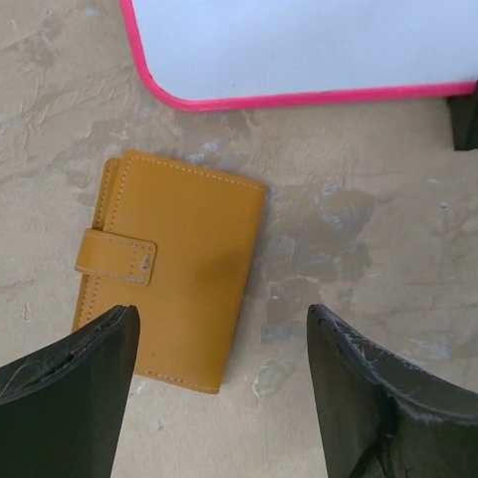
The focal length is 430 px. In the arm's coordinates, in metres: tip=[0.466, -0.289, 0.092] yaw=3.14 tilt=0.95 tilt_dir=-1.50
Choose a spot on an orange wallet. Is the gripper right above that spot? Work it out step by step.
Orange wallet: at (167, 244)
Spot straight below the gripper: (238, 309)
Error right in the image ≈ -0.033 m
Error up in the image ≈ 0.031 m
Image right, in the arm's axes = (cos(yaw), sin(yaw)) = (cos(3.14), sin(3.14)) = (-1.000, 0.002)
Image up, in the arm's axes = (-sin(yaw), cos(yaw)) = (-0.002, -1.000)
Move = error right × image right + error up × image up = -0.033 × (-1.000, 0.002) + 0.031 × (-0.002, -1.000) = (0.033, -0.031) m
New position = tip + move = (0.466, -0.289) + (0.033, -0.031) = (0.499, -0.320) m
Length of the move = √(0.033² + (-0.031)²) = 0.045 m
Lined up (within 0.02 m)? 0.045 ≥ 0.02, so no
